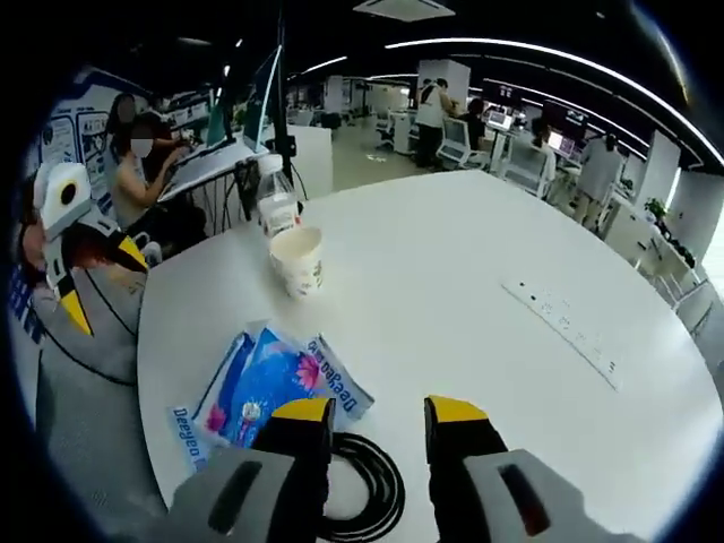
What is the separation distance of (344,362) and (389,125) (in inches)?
174.21

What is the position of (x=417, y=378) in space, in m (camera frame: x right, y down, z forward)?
(0.048, 0.104, 0.245)

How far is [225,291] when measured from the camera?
1.074 ft

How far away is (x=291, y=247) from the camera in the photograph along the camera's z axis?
286 mm

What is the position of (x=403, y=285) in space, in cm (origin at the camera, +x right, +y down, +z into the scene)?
(4.3, 0.3, 34.9)

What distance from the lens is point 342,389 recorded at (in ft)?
0.694

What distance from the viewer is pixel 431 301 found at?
12.90 inches

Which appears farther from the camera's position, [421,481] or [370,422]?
[370,422]

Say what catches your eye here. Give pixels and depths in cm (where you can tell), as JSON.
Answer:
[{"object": "white power strip", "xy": [561, 328], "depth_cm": 29.0}, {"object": "cable coil", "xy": [362, 487]}, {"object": "packets", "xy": [266, 390], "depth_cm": 20.0}]

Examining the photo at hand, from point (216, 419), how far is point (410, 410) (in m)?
0.198

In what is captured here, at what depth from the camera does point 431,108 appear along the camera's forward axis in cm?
240.6

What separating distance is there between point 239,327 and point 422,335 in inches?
9.48

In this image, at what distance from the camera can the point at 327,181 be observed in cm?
186.0

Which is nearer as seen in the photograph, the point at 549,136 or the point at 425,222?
the point at 425,222

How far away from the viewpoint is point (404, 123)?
3.186m

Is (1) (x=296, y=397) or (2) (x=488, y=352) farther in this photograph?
(2) (x=488, y=352)

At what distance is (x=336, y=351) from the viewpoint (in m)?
0.267

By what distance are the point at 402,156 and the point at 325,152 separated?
2.275 m
